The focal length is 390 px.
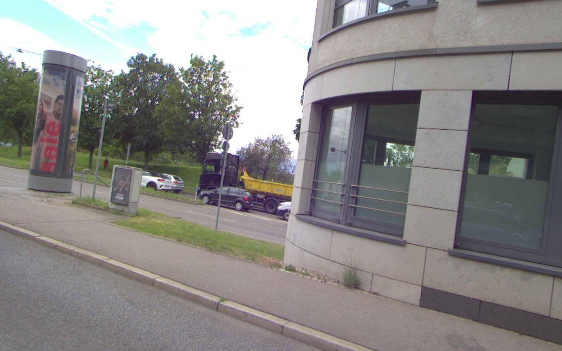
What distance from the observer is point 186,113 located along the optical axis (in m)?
35.1

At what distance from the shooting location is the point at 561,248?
15.4 feet

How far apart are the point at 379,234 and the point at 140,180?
6.61 m

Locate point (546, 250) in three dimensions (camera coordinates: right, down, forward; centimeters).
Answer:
(313, 86, 474)

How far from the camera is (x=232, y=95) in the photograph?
33.0 metres

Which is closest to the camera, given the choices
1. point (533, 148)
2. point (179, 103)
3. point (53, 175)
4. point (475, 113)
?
point (475, 113)

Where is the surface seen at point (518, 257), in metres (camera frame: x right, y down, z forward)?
(2.89, 0.97, 4.86)

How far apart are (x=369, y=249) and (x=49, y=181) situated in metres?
12.1

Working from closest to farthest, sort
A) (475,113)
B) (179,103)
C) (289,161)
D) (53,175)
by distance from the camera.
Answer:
(475,113)
(53,175)
(179,103)
(289,161)

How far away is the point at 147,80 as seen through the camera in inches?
1712

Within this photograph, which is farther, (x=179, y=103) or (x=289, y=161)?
(x=289, y=161)

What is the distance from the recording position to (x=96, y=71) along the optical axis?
127ft

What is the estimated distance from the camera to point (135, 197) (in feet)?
32.1

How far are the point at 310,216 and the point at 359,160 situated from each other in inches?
60.3

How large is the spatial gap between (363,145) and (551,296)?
2.94 meters

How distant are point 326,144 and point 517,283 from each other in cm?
362

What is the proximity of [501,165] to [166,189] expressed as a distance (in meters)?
25.6

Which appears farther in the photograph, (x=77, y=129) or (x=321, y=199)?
(x=77, y=129)

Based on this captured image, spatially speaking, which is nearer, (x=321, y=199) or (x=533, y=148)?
(x=321, y=199)

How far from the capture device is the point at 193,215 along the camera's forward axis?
1991 centimetres

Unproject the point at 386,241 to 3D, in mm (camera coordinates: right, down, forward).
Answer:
(1443, 882, 5412)

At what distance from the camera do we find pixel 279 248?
13.3 meters

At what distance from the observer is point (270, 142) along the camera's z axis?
136ft
